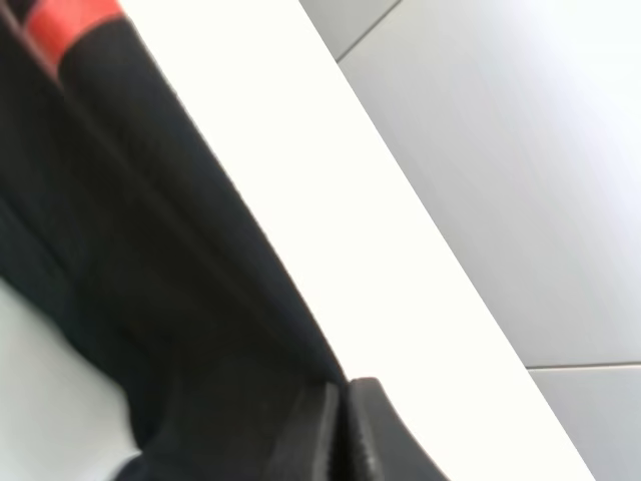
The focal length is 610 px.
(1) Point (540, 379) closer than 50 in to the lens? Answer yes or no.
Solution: Yes
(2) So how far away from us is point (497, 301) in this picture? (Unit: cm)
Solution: 59.4 cm
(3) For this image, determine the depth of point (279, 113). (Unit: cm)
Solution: 46.2 cm
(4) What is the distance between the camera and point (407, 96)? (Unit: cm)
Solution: 52.7 cm
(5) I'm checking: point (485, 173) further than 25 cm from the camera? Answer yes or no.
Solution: Yes
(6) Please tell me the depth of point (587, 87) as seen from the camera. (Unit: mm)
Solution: 410 mm
